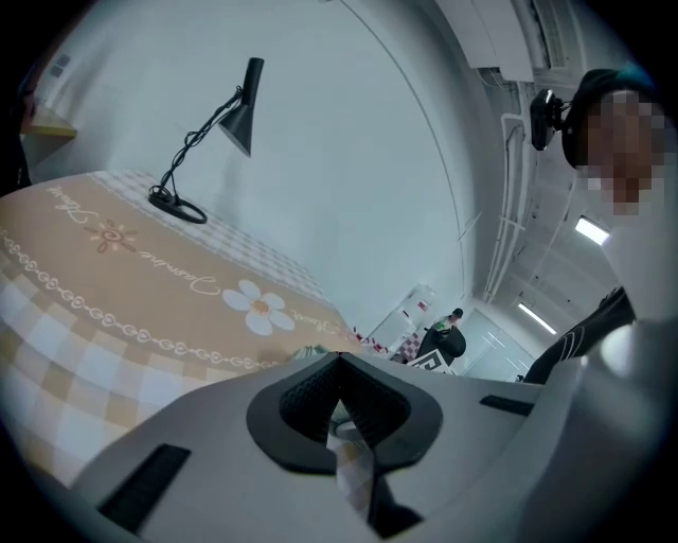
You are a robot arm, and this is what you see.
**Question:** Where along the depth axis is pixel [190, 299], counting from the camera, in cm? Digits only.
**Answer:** 21.3

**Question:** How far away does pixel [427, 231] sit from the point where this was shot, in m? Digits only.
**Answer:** 1.376

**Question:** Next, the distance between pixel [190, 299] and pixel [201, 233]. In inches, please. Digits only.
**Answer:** 11.3

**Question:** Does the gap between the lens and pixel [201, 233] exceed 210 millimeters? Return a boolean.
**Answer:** true

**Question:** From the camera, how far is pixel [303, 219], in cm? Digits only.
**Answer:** 83.8

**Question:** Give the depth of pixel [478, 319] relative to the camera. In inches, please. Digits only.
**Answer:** 133.4

